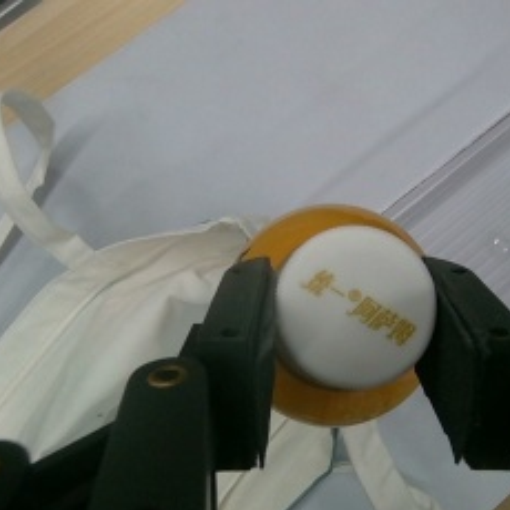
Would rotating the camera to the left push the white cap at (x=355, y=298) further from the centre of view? yes
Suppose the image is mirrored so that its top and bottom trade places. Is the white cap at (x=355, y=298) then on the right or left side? right
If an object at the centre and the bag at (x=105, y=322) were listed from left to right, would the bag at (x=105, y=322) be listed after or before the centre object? before
